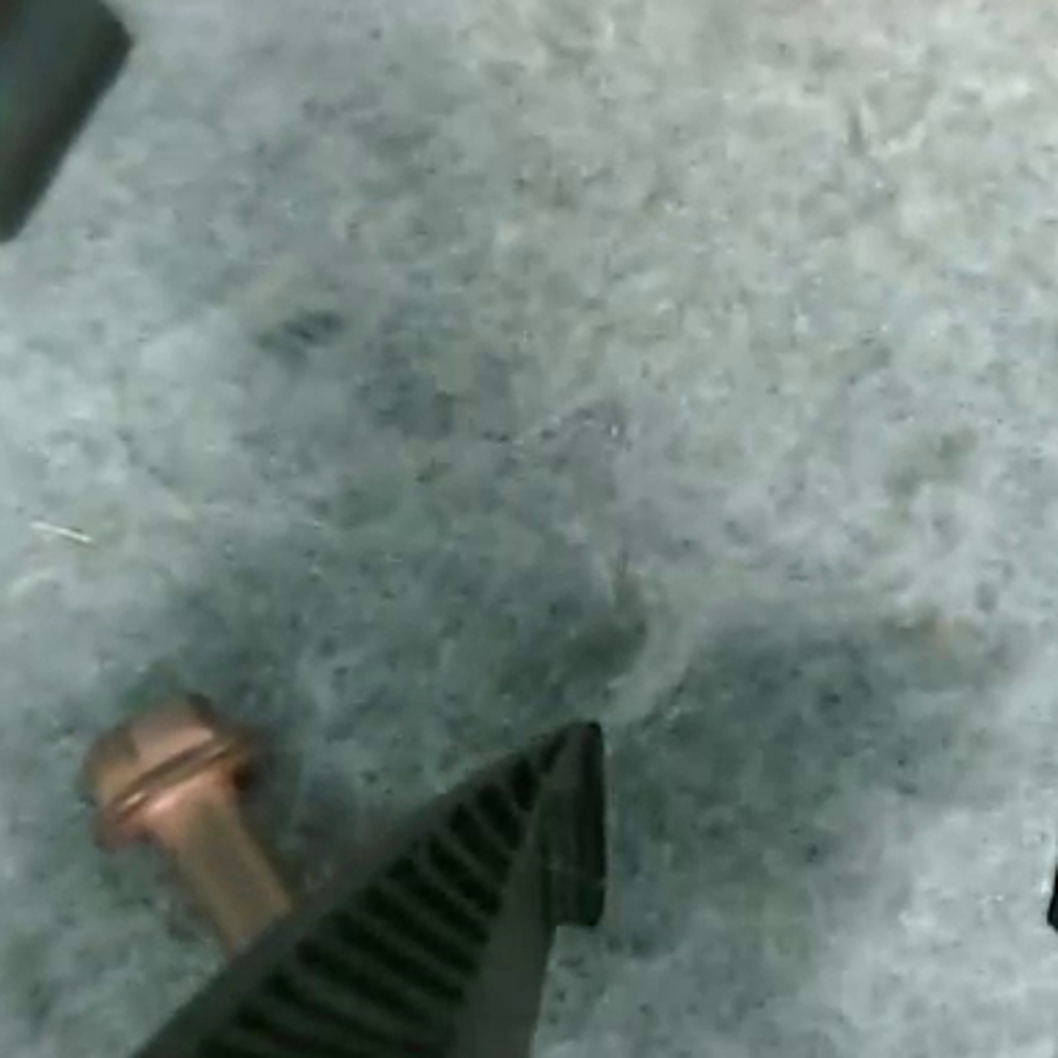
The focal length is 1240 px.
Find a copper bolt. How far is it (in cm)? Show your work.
Position in the image: (161, 775)
Opposite edges: (151, 712), (209, 922)
Size in pixels = sqrt((209 - 151)^2 + (922 - 712)^2) = 218 px
Actual size ≈ 2.4 cm
Distance = focal length * actual size / size in pixels = 1240 * 2.4 / 218 = 13.7 cm
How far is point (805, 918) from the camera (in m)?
0.144
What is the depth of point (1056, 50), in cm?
17.9
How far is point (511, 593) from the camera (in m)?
0.155
